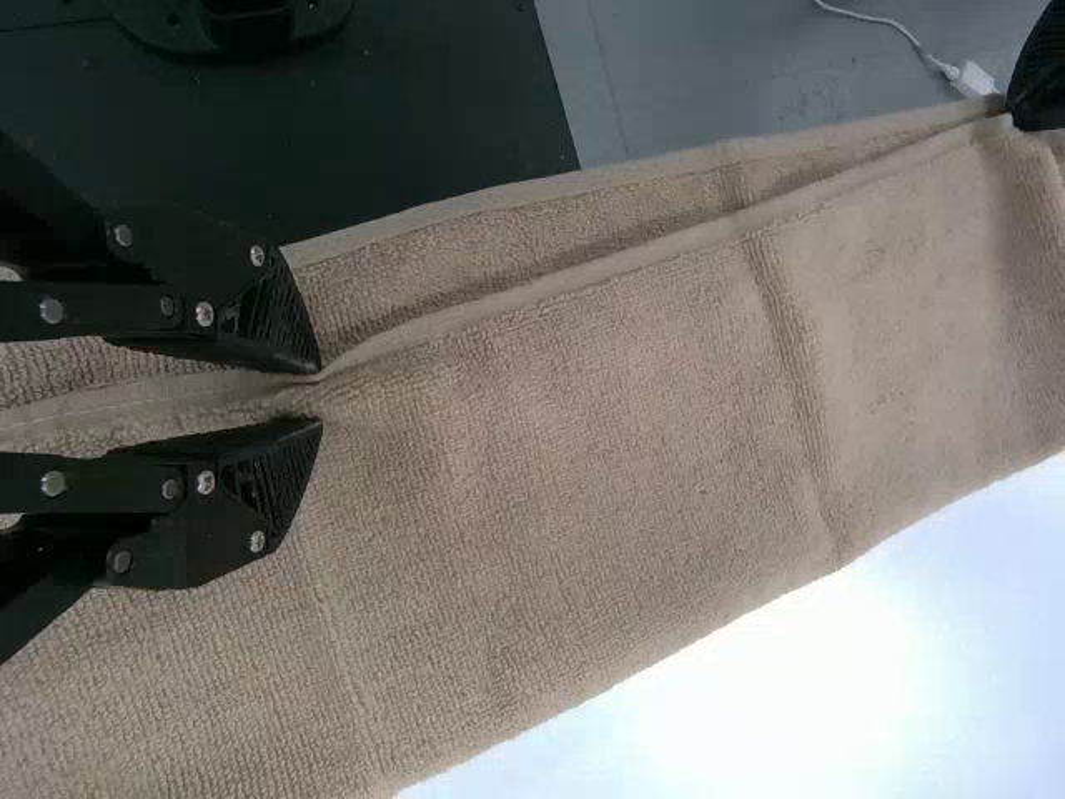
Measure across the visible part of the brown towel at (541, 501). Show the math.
Actual span ~ 17.5 cm
Endpoints: (452, 202), (597, 690)
Apparent span = sqrt((597 - 452)**2 + (690 - 202)**2) = 509 px
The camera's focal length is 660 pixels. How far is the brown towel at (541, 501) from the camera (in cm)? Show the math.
Depth = focal length * actual span / apparent span = 660 * 17.5 / 509 = 22.7 cm
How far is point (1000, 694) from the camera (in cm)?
32.6
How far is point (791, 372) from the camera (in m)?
0.255
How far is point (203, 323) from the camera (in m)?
0.136
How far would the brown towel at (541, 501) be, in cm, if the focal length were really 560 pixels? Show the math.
Depth = focal length * actual span / apparent span = 560 * 17.5 / 509 = 19.3 cm
